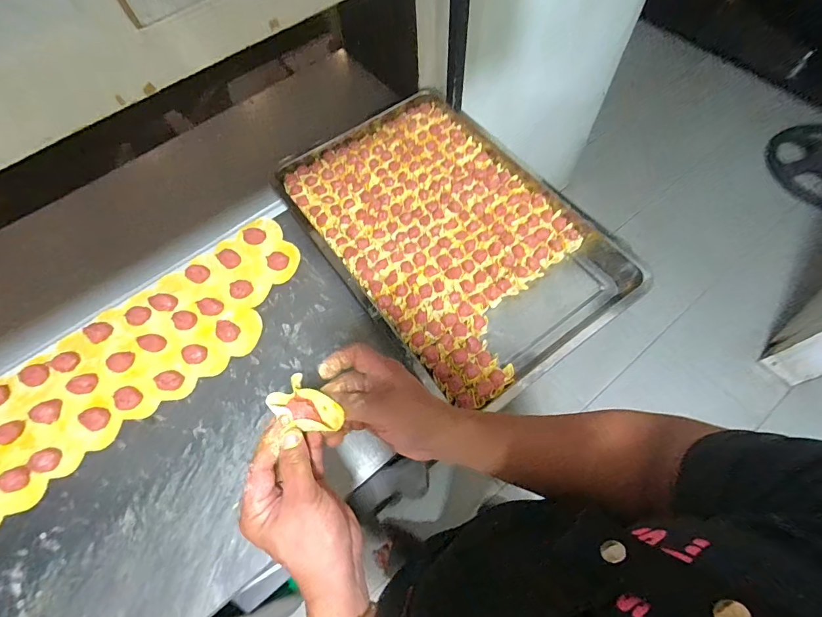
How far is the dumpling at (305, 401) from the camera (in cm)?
37.4
